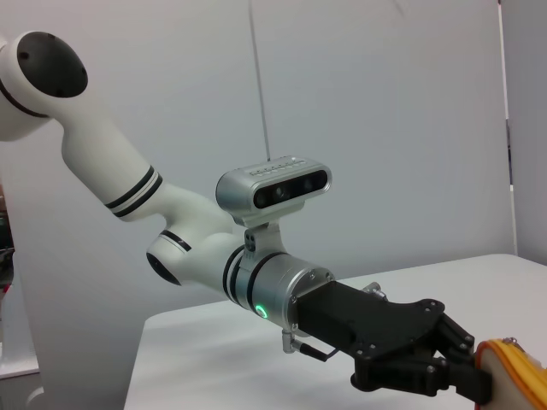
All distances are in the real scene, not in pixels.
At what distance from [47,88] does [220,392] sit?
13.94 inches

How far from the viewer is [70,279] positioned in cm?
82.5

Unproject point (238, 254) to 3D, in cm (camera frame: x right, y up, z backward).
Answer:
(-4.0, -4.7, -51.0)

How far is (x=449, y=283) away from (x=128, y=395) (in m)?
0.500

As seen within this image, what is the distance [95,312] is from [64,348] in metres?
0.075

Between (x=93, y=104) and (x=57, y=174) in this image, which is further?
(x=57, y=174)

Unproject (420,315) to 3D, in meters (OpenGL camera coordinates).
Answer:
(0.108, -0.084, -0.397)

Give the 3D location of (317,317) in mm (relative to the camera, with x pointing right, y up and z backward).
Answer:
(31, -91, -425)

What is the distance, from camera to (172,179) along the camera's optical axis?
845mm

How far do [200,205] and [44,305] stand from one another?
0.400 m

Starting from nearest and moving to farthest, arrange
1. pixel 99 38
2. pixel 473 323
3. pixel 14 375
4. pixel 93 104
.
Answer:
pixel 93 104 → pixel 473 323 → pixel 99 38 → pixel 14 375

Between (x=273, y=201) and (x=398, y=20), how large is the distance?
1.895 feet

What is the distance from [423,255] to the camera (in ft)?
3.108

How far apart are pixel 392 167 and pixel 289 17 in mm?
310

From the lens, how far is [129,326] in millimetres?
853

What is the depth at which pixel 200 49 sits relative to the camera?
825 millimetres

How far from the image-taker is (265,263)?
0.475 metres

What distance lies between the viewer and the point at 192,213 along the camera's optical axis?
1.903ft

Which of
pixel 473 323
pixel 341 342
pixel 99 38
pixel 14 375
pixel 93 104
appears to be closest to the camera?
pixel 341 342

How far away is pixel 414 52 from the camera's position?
2.933 ft

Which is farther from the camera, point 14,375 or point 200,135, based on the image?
point 14,375

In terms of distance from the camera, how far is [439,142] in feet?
3.041

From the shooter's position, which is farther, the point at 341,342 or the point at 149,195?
the point at 149,195
